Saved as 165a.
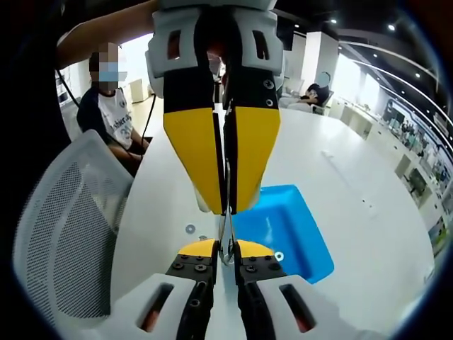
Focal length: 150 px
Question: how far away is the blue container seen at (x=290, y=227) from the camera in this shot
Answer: 23.7 centimetres

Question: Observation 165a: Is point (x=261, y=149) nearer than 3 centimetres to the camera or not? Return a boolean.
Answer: False

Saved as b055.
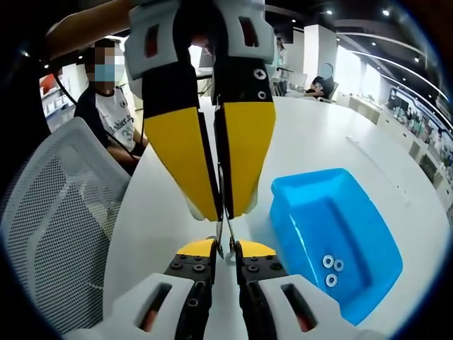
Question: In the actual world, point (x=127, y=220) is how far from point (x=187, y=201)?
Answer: 17.3 centimetres

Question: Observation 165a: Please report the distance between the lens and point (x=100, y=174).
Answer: 22.1 centimetres

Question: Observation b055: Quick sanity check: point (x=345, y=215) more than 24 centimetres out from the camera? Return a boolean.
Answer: False

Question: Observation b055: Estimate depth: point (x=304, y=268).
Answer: 9.2 centimetres

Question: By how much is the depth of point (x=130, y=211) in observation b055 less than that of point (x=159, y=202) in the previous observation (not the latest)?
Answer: 8.8 centimetres

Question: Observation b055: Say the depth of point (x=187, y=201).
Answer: 5.7 centimetres

